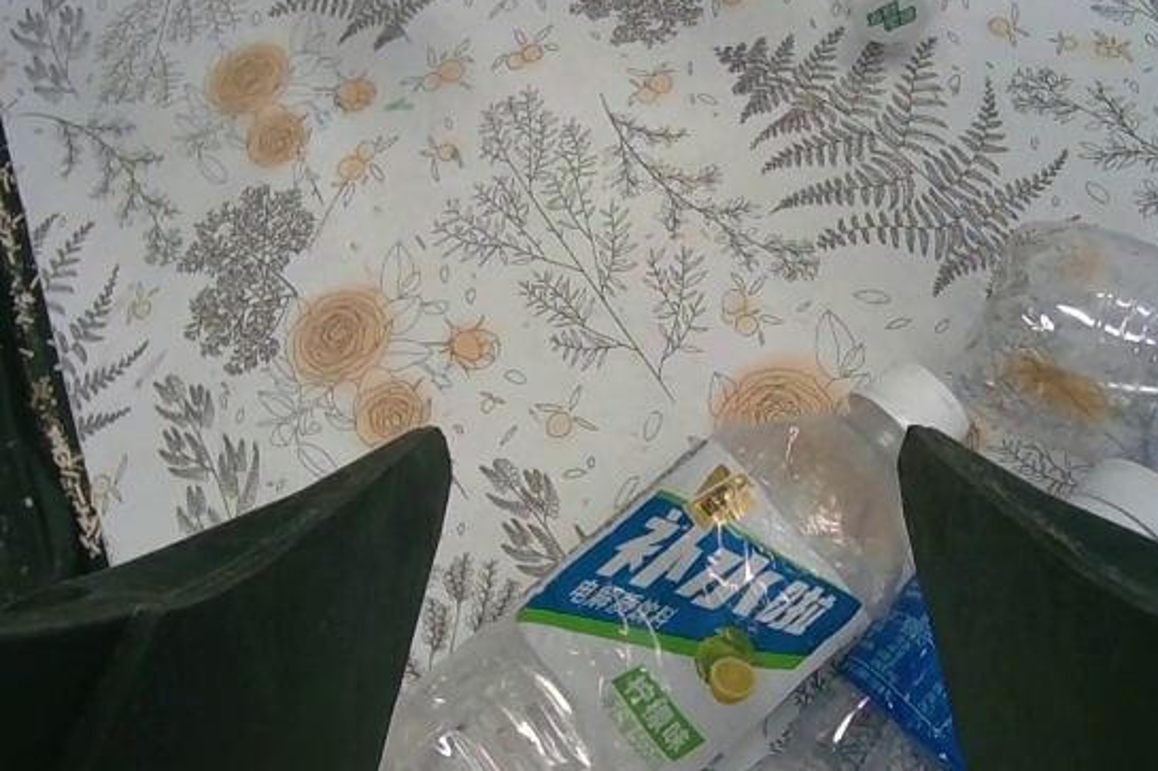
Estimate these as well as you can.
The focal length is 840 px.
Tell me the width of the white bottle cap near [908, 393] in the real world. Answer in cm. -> Around 1.7 cm
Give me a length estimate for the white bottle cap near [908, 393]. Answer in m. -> Around 0.029 m
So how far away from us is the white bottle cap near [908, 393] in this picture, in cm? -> Around 23.6 cm
